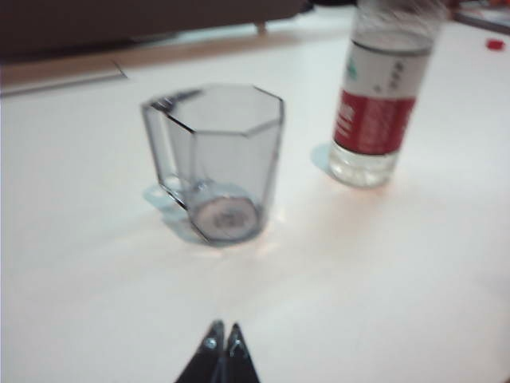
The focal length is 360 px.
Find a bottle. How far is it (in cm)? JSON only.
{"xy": [395, 31], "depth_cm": 26.3}
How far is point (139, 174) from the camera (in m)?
0.354
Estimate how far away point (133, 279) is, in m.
0.254
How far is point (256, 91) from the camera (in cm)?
26.6
